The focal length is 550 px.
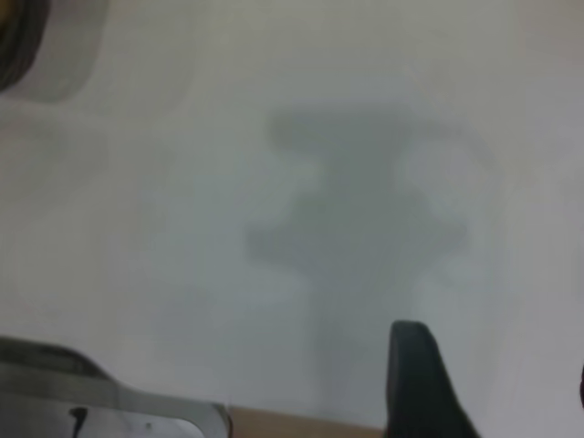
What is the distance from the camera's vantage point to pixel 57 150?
381mm

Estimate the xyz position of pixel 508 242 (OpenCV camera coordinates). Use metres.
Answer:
(0.165, 0.014, 0.418)

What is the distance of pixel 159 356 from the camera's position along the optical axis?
408 millimetres

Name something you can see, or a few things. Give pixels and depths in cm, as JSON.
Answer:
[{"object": "basket", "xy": [14, 37], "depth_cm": 27.8}]

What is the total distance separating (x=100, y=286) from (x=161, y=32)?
0.593 ft

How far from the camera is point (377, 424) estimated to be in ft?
1.406

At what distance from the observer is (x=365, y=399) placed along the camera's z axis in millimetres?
425

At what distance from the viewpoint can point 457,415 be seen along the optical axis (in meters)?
0.089

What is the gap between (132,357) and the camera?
0.406 m

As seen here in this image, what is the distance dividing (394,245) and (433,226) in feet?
0.106

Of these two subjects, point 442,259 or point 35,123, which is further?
point 442,259

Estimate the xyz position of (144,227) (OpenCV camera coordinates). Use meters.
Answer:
(-0.101, 0.003, 0.394)

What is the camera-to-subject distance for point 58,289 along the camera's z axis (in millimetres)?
395

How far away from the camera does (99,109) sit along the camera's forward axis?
14.92 inches

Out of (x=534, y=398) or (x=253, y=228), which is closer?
(x=253, y=228)

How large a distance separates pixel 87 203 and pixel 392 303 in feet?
0.761

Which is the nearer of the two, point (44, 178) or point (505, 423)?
point (44, 178)

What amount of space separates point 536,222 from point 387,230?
11.2cm
